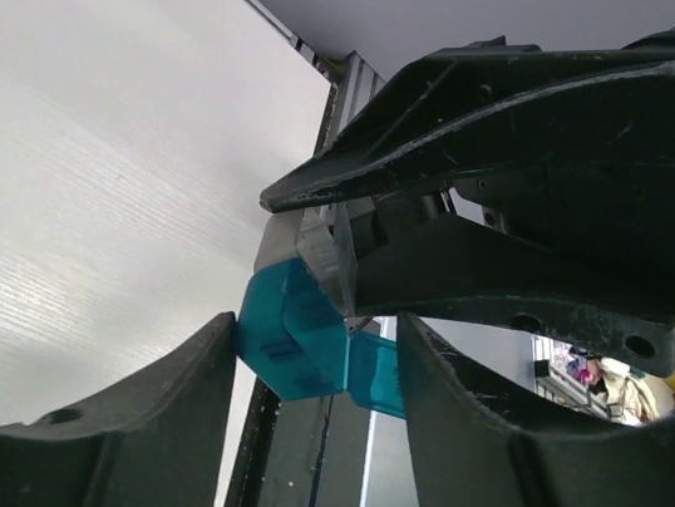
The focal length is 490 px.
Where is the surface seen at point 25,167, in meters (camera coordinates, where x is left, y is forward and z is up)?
(0.221, 0.340, 0.061)

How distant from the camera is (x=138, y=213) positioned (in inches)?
15.50

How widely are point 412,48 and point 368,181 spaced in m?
0.605

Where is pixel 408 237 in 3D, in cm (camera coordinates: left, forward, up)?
(-2.8, 19.9, 0.6)

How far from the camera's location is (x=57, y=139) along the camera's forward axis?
36.2cm

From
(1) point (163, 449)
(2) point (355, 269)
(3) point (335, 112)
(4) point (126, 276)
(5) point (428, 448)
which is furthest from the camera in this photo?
(3) point (335, 112)

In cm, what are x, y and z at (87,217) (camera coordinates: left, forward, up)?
(18.8, 36.2, 2.7)

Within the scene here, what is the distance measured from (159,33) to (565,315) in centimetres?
45.3

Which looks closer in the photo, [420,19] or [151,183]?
[151,183]

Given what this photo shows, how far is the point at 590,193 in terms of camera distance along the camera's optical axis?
0.145 metres

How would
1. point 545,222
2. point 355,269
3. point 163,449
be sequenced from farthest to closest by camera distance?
point 355,269
point 545,222
point 163,449

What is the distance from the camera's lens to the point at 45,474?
47 mm

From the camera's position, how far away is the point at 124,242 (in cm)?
37.8

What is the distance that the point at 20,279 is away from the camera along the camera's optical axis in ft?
1.044

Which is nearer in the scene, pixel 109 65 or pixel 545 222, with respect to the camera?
pixel 545 222

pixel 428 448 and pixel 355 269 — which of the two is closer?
pixel 428 448

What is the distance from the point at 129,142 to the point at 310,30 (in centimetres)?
37.4

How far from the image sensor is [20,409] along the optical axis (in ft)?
0.975

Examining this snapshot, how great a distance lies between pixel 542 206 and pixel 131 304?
1.012 feet

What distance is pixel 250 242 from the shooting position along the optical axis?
1.545 feet

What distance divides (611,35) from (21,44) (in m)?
0.661

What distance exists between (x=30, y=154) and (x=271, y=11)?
16.73 inches

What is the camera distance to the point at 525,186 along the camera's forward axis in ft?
0.551
